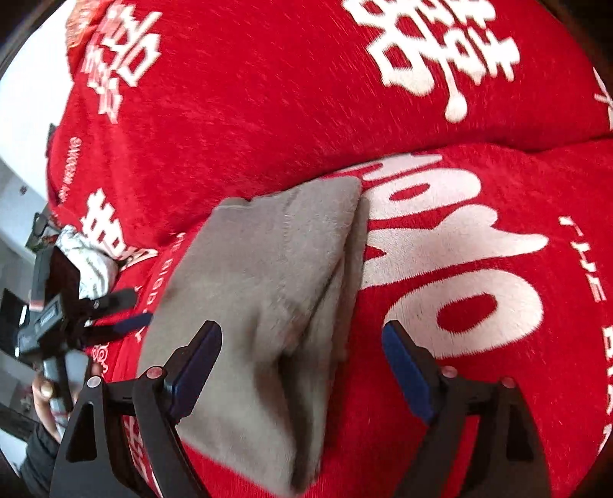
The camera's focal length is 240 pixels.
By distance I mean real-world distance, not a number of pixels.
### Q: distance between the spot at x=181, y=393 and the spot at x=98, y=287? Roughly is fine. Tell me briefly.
78 cm or so.

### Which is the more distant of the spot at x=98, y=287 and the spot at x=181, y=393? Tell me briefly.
That's the spot at x=98, y=287.

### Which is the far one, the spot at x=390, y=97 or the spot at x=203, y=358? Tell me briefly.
I'd go with the spot at x=390, y=97.

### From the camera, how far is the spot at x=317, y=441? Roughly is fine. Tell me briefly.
I'd say 11 cm.

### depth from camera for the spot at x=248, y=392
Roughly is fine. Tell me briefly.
13 cm or so.

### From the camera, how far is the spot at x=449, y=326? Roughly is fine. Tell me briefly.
Approximately 13 cm.

